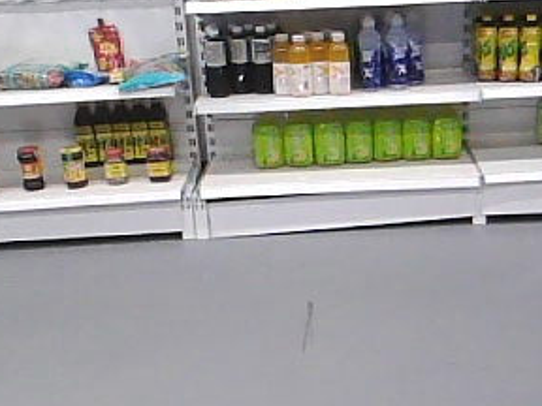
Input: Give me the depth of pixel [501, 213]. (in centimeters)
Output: about 291.9 centimeters
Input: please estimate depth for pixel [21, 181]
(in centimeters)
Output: about 321.7 centimeters
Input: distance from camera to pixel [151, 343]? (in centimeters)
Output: about 233.2 centimeters
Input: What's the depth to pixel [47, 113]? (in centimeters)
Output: about 327.4 centimeters
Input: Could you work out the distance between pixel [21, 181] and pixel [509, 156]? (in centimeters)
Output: about 162.4 centimeters
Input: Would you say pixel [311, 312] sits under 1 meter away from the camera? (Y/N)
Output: N
